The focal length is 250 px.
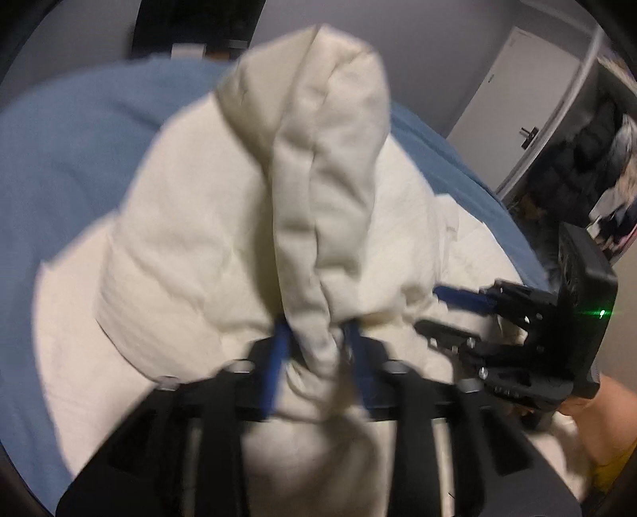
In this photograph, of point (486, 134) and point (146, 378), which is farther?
point (486, 134)

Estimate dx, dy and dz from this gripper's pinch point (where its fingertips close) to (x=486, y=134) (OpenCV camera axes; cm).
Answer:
(147.7, -116.6, 143.8)

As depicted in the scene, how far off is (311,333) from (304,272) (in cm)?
2.8

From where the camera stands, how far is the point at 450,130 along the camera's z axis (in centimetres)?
194.2

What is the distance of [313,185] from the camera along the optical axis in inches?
3.79

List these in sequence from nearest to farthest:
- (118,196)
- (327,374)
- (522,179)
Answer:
(327,374)
(118,196)
(522,179)

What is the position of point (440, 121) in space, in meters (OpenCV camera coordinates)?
(1.140, -1.332, 1.821)

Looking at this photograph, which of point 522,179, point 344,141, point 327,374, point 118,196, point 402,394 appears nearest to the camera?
point 402,394

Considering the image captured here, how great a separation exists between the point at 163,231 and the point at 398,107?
84.0cm

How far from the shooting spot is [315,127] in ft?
0.288

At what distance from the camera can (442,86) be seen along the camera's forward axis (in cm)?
148.7

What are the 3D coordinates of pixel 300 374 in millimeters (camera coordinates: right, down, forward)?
(-10, 58, 118)

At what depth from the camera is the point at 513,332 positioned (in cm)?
16.1

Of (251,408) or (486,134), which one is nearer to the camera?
(251,408)

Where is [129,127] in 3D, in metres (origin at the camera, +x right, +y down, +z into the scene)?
(-0.263, -0.188, 0.222)

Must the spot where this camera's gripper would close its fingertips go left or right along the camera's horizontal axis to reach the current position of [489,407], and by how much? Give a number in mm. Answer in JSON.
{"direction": "right", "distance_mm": 53}

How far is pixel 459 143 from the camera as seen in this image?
189.0cm

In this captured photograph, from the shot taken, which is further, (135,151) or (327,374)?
(135,151)

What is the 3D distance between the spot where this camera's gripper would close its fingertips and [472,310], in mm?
150

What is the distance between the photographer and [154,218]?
109 mm

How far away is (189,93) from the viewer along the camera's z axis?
31.8cm

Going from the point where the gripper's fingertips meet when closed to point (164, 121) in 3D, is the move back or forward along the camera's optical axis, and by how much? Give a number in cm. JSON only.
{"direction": "forward", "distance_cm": 12.1}

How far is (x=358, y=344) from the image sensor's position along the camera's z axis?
10.0cm

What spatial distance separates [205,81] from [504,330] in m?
0.637

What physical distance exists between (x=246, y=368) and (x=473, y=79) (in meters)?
2.623

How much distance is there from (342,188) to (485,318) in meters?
0.185

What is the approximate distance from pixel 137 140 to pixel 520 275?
0.637m
